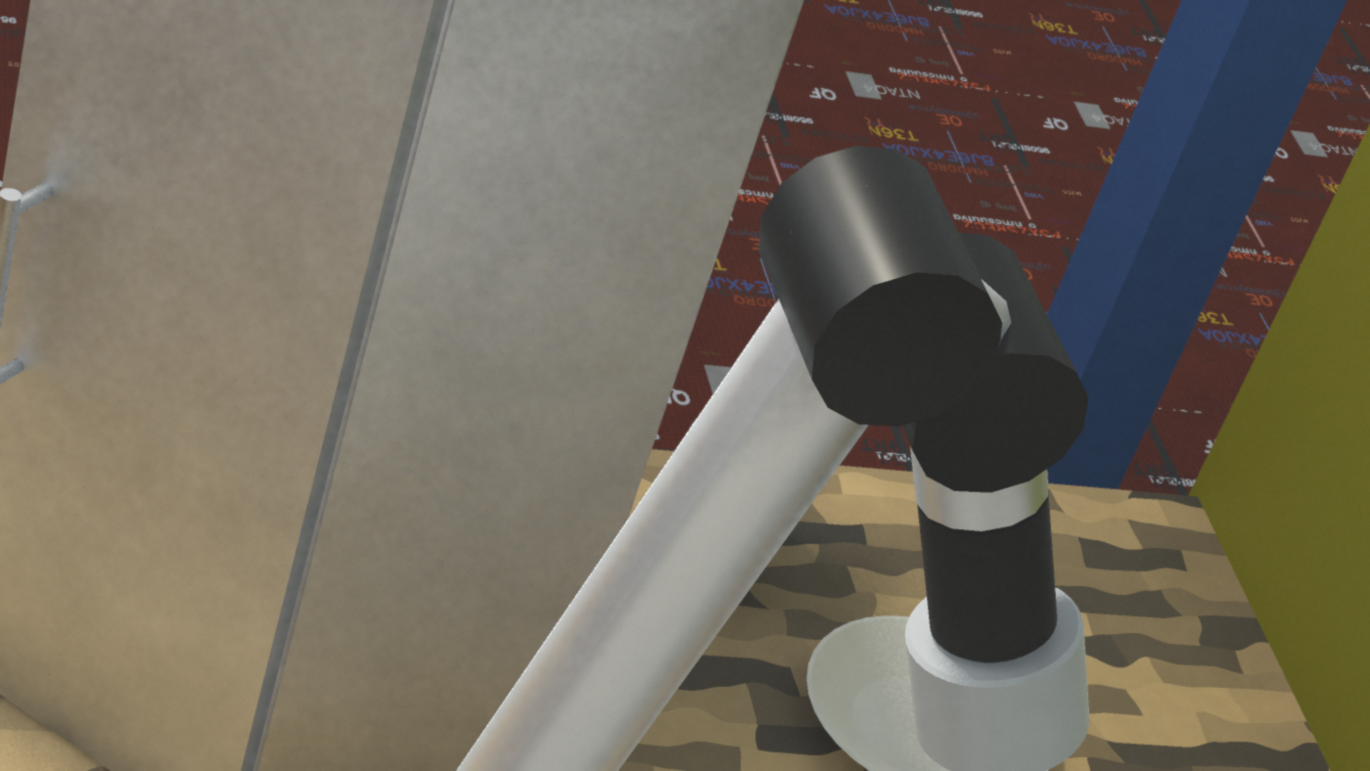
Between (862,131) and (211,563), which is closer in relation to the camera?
(211,563)

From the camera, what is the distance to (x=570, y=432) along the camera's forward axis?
1512 millimetres

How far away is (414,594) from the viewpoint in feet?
5.117

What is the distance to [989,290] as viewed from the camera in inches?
47.63

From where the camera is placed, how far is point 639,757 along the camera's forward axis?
1.799m

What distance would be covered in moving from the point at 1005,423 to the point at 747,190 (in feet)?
8.800

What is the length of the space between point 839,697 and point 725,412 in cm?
72.8

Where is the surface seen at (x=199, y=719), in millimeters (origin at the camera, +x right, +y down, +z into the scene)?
(-271, 187, 1608)

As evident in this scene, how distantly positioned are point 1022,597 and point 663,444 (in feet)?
6.934

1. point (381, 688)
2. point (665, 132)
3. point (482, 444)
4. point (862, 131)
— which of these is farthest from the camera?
point (862, 131)

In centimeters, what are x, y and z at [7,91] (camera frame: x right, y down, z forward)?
(-84.9, -36.9, 361.0)

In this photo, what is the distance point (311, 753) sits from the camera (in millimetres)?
1620

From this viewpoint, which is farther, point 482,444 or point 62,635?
point 62,635

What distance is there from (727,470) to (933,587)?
0.551ft

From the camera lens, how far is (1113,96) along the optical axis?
438.2 centimetres

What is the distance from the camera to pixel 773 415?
1.168 m

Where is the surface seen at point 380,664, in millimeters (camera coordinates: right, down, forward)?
(-168, 154, 1588)

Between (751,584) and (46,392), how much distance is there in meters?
0.507

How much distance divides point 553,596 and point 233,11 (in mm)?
390

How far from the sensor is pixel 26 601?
1644mm

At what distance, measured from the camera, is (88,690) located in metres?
1.648

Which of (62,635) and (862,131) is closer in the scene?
(62,635)

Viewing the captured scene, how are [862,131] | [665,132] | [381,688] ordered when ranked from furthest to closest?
[862,131] > [381,688] > [665,132]
